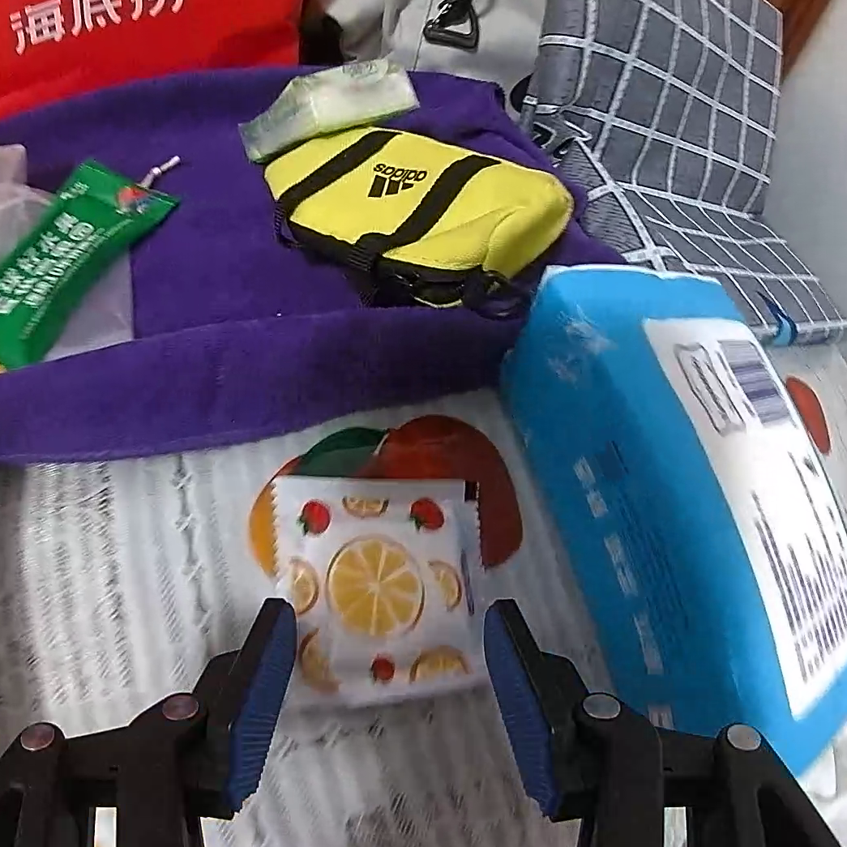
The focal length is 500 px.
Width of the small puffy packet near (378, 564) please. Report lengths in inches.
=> 2.2
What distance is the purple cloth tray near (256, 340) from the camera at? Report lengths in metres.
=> 0.121
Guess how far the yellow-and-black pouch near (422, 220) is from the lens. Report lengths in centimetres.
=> 13.6
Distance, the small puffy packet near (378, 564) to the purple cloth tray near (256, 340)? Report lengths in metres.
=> 0.070
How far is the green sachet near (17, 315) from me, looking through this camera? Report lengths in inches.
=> 5.1
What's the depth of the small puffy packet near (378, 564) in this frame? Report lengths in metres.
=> 0.141
